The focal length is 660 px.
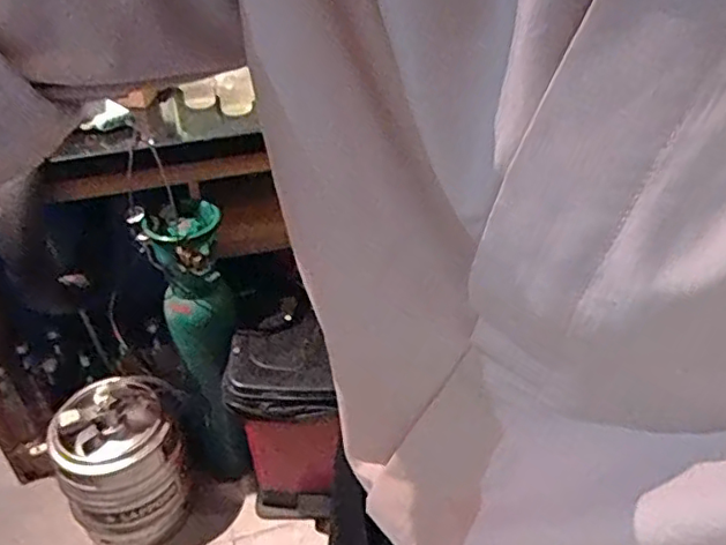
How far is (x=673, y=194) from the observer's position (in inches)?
6.63

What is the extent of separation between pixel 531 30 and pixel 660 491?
14.5cm

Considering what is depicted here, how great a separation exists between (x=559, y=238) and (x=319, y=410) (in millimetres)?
960

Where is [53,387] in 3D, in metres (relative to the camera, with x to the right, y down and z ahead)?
(-0.645, 0.240, 1.351)

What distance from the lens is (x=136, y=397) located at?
125.5 centimetres

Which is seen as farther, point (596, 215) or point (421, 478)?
point (421, 478)

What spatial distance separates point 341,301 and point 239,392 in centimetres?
88.3

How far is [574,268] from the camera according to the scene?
18.6 centimetres

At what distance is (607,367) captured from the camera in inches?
8.20

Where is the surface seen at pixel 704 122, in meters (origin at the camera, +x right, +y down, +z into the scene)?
(0.084, -0.037, 0.165)

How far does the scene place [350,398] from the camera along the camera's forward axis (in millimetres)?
324

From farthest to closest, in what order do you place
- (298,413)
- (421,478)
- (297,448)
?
(297,448)
(298,413)
(421,478)

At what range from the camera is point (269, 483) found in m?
1.29

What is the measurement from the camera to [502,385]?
279mm

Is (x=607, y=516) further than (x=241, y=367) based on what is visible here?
No

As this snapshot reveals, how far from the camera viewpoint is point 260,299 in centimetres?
131.2

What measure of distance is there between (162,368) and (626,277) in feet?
4.49

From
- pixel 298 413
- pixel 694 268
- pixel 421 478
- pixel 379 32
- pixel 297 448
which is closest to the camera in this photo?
pixel 694 268

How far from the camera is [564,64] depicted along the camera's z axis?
17.2cm

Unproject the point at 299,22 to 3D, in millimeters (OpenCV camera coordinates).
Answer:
(-20, -80, 210)

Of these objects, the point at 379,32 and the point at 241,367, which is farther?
the point at 241,367

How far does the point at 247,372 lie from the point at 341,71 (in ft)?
3.14

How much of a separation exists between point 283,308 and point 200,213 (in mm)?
245
